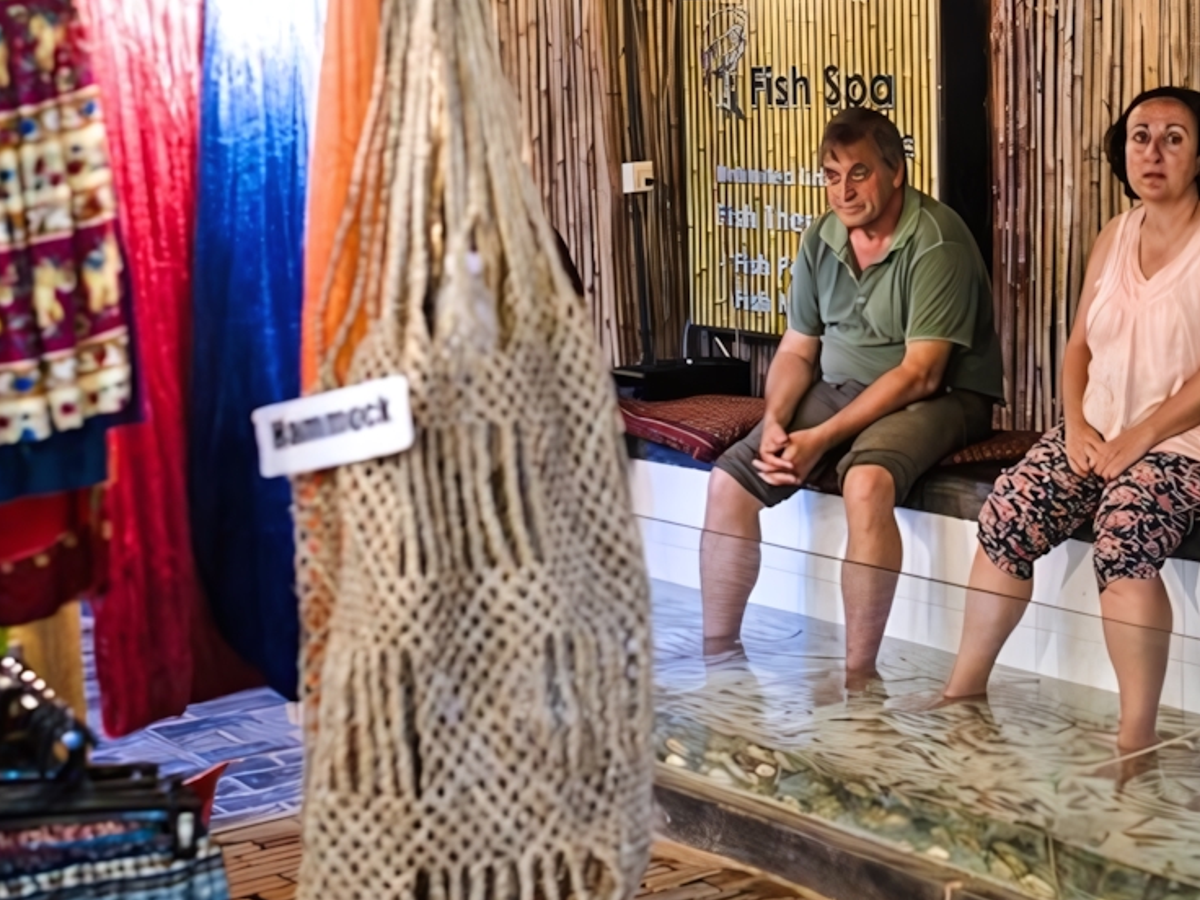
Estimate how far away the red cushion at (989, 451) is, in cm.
540.2
